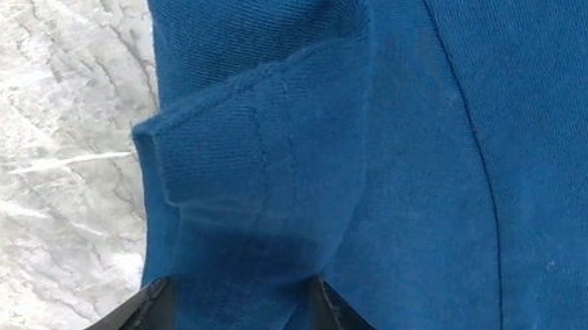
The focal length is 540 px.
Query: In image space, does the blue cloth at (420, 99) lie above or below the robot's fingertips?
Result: above
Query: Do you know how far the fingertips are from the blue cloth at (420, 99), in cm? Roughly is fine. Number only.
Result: 7
